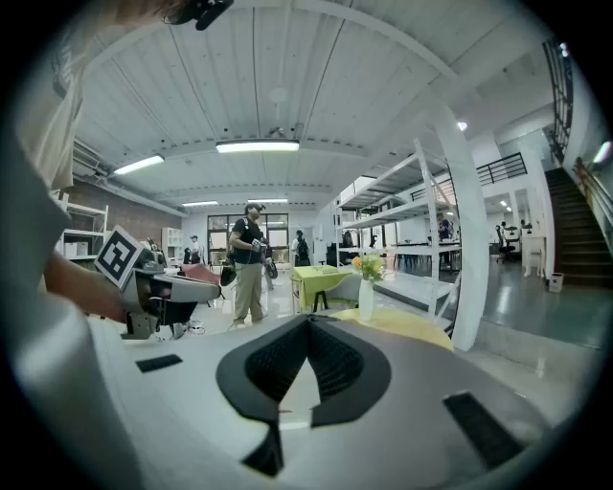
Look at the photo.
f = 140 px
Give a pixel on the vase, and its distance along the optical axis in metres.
(366, 299), 0.66 meters
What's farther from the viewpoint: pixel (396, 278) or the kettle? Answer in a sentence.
I'd need a view that shows the kettle, and this one doesn't.
